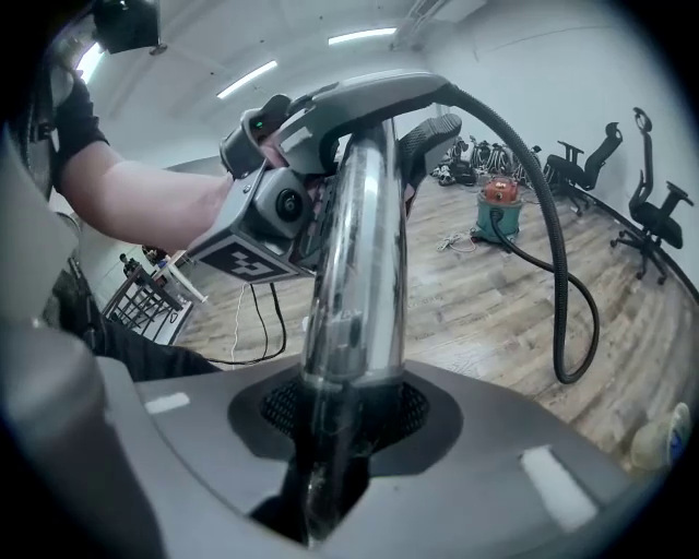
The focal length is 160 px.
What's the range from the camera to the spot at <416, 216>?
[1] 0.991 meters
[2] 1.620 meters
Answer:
2
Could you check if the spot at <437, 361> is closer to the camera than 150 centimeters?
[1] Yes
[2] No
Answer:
1
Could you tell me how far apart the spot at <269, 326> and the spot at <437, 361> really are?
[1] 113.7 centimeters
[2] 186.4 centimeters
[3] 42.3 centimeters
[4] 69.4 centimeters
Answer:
1
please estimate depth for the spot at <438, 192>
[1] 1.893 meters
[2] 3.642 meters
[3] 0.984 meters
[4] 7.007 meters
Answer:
1
